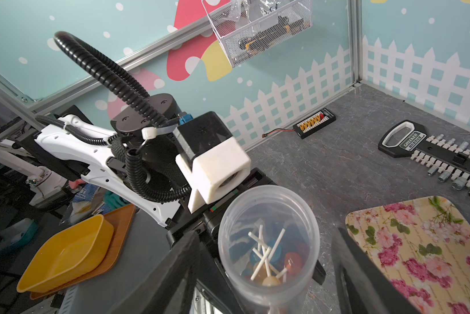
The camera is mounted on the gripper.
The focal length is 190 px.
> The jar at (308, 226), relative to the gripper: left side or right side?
Right
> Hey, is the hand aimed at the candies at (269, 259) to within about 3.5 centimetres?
Yes
